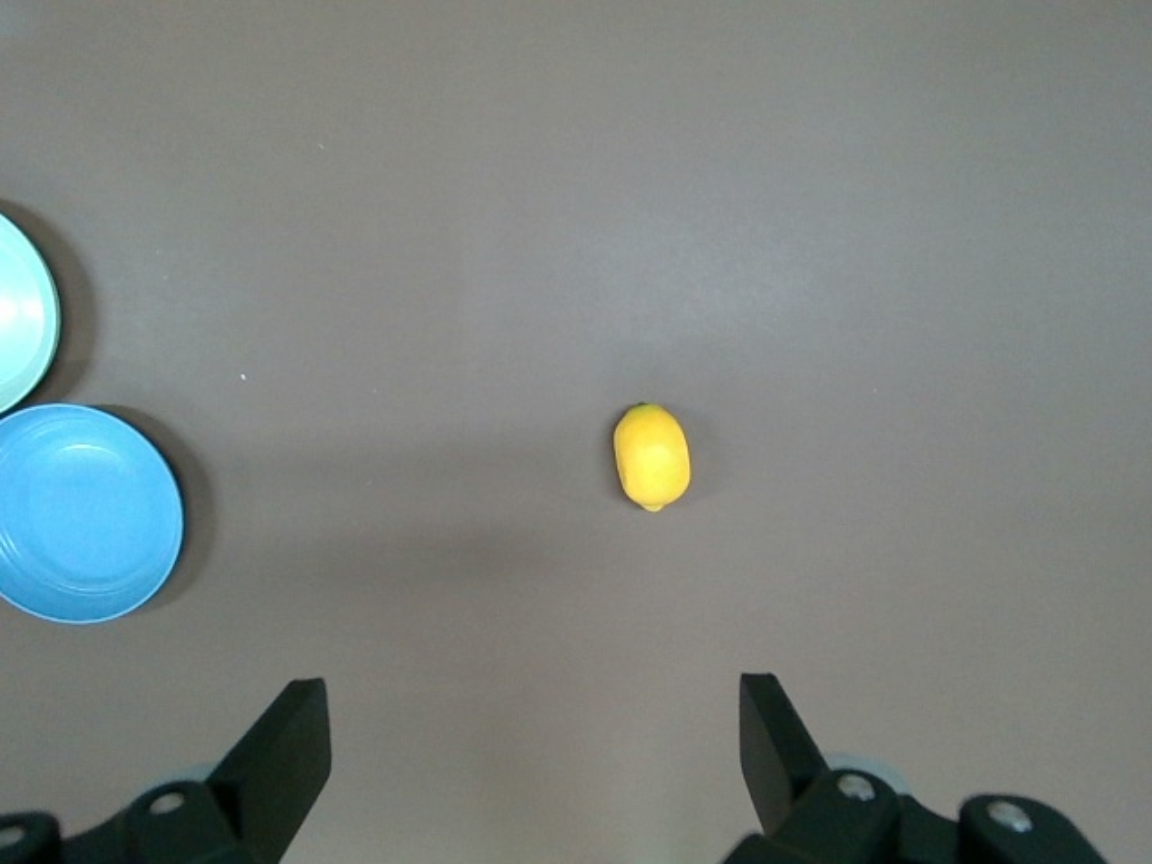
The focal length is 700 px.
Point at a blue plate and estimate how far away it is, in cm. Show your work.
Location: (90, 495)
Edge pixels: (91, 409), (91, 621)
Size in the image = 621 - 409 = 212 px
Physical size ≈ 19.3 cm
Depth = focal length * physical size / size in the image = 700 * 19.3 / 212 = 63.7 cm
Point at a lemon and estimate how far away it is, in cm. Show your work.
Location: (650, 440)
Edge pixels: (645, 403), (658, 508)
Size in the image = sqrt((658 - 645)^2 + (508 - 403)^2) = 106 px
Physical size ≈ 8.7 cm
Depth = focal length * physical size / size in the image = 700 * 8.7 / 106 = 57.5 cm
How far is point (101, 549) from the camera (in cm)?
62.9
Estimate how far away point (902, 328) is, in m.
0.606
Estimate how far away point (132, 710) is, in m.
0.659
